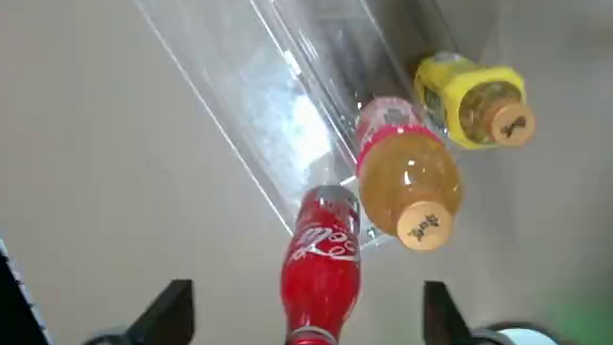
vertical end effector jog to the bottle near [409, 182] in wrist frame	2.5 centimeters up.
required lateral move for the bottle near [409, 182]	Right.
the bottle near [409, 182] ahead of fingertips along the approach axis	8.6 centimeters.
